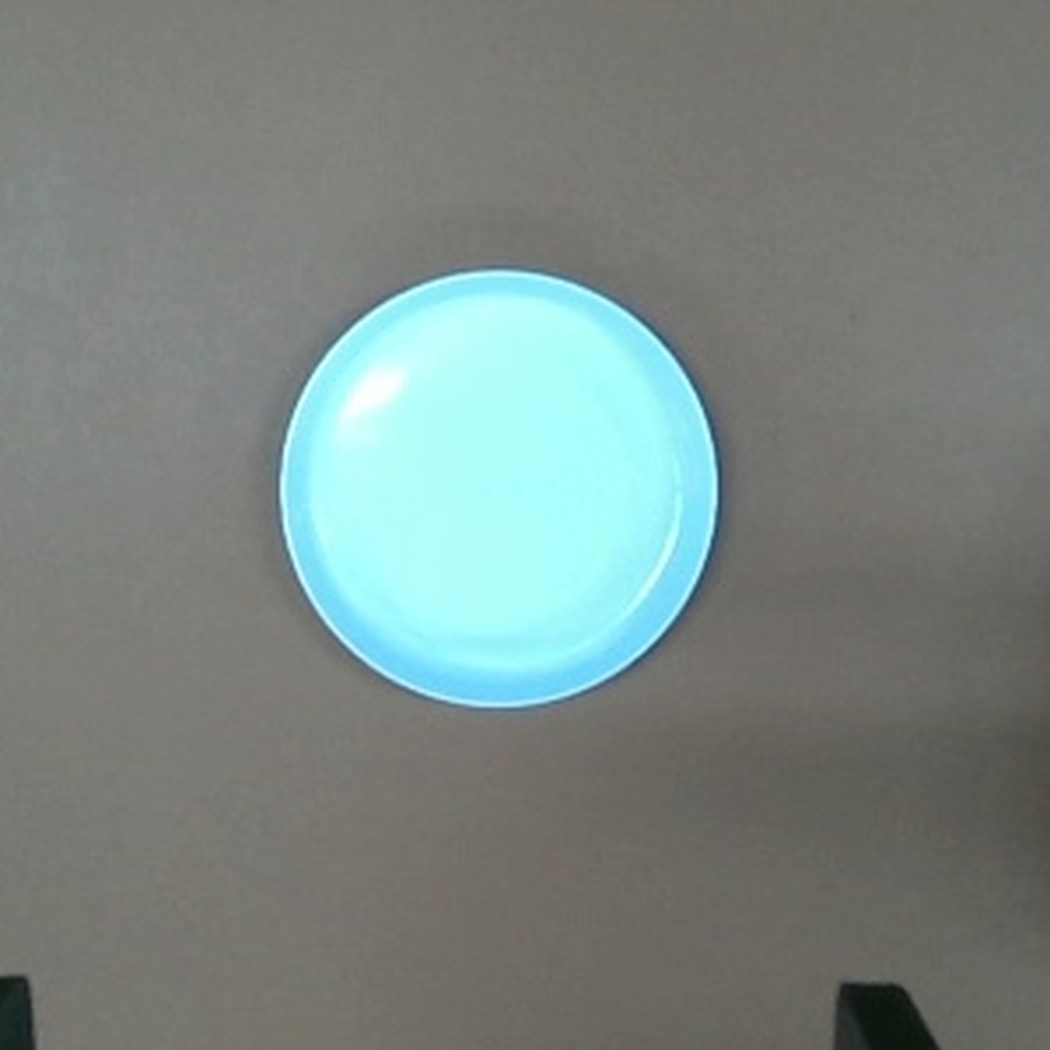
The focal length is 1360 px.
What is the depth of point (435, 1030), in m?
0.615
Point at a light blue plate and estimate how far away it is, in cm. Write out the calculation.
Pixel: (495, 460)
Endpoints: (281, 488), (715, 488)
Size in the image = 715 - 281 = 434 px
Real size ≈ 18.6 cm
Distance = focal length × real size / size in the image = 1360 × 18.6 / 434 = 58.3 cm
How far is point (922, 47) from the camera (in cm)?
58.3
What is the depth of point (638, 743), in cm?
60.6
